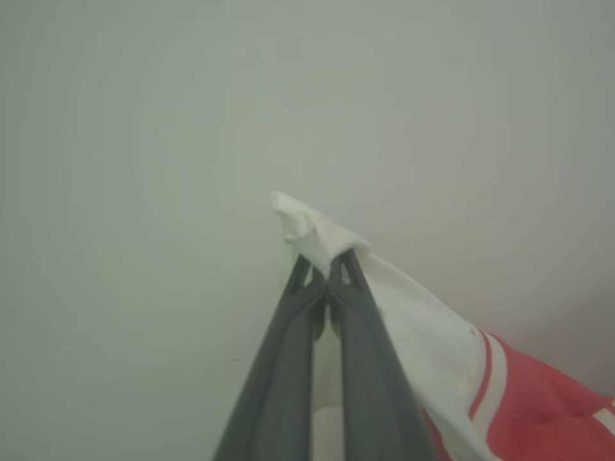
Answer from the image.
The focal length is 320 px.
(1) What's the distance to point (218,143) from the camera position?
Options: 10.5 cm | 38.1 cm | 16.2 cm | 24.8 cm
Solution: 24.8 cm
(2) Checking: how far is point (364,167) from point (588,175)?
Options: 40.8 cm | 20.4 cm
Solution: 20.4 cm
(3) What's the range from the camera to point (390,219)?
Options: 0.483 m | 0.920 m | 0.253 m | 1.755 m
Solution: 0.253 m
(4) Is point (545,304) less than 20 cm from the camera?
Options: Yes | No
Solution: No
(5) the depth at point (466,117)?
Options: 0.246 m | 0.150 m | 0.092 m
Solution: 0.246 m
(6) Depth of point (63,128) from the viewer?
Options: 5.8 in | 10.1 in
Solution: 10.1 in
